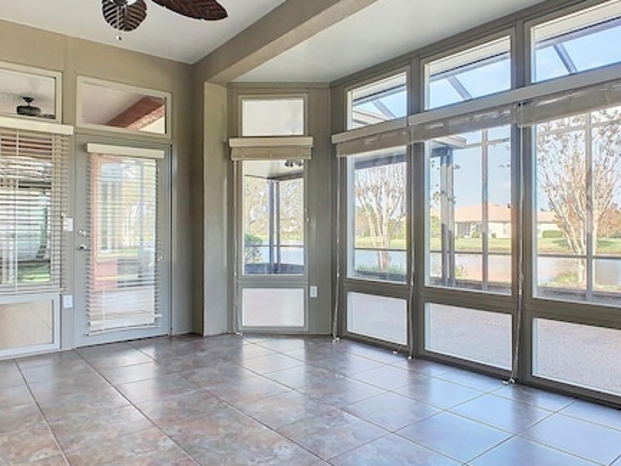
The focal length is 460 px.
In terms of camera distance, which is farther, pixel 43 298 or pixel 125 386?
pixel 43 298

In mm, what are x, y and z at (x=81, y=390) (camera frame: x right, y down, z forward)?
(-1675, 1158, 3528)

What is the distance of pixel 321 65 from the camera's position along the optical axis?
4761mm

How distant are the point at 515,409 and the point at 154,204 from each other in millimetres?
4080

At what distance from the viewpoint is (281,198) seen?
211 inches

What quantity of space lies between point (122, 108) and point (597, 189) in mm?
4575

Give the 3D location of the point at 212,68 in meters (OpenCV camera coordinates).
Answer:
(-1.02, -1.75, 4.92)

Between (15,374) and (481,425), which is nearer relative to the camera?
(481,425)

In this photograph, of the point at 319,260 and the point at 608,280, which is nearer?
the point at 608,280

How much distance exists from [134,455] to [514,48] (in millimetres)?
3822

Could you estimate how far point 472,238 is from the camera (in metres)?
3.92

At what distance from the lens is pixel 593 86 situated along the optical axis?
3006 millimetres

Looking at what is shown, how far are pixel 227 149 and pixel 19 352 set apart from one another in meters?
2.83

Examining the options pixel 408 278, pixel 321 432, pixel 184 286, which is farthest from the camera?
pixel 184 286

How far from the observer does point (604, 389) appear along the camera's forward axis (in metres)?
3.04

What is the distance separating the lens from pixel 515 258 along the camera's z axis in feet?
11.6

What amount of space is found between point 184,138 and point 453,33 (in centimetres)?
313

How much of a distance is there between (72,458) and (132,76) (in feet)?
12.7

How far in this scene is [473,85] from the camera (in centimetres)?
387

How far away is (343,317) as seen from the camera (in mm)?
5149

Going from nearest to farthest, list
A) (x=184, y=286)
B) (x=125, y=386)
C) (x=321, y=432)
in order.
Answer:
1. (x=321, y=432)
2. (x=125, y=386)
3. (x=184, y=286)

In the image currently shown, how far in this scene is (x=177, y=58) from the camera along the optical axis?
17.0 feet

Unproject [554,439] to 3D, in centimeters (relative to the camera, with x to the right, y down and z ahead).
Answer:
(139, 117, 252)
